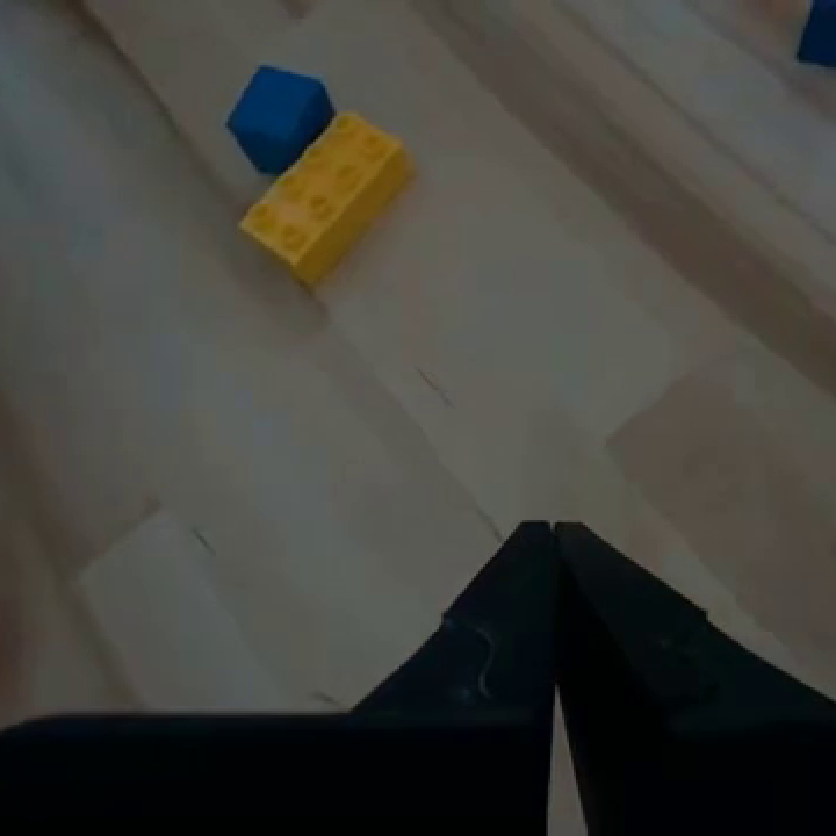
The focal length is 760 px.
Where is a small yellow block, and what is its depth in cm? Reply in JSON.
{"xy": [328, 196], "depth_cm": 28.5}
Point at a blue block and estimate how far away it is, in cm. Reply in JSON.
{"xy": [282, 114], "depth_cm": 29.0}
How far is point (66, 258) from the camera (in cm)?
32.1
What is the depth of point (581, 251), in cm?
28.7
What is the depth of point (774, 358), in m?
0.26
